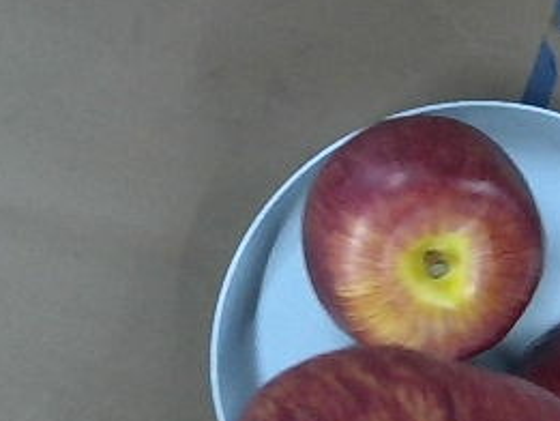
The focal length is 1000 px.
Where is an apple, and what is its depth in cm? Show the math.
Location: (423, 235)
Opposite edges: (303, 213), (542, 254)
Size in the image = sqrt((542 - 303)^2 + (254 - 213)^2) = 242 px
True size ≈ 7.3 cm
Distance from the camera = focal length * true size / size in the image = 1000 * 7.3 / 242 = 30.2 cm
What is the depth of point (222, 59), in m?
0.351
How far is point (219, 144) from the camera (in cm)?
35.7
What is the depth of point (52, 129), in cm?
35.3
